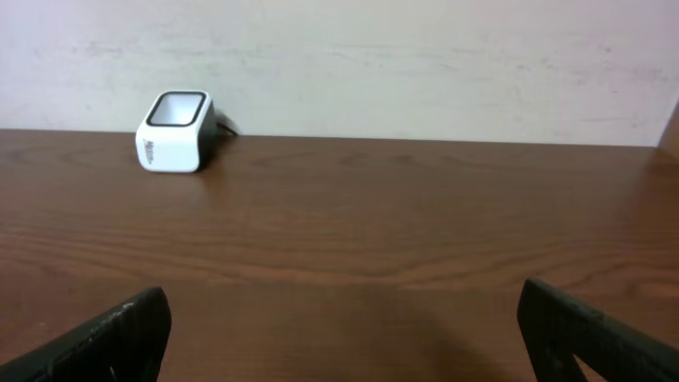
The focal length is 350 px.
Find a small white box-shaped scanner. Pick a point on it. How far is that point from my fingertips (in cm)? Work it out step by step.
Where the fingertips would meet: at (335, 316), depth ≈ 9.5 cm
Small white box-shaped scanner: at (177, 127), depth ≈ 47.1 cm
Forward = object depth − fingertip depth = 47.1 − 9.5 = 37.6 cm
Right of the fingertips ≈ -21.8 cm
Down from the fingertips ≈ -12.0 cm
Straight-line distance = √(forward² + right² + down²) = √(37.6² + (-21.8)² + (-12.0)²) = 45.1 cm
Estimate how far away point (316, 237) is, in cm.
37.9
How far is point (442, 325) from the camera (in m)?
0.284
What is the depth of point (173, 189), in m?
0.458
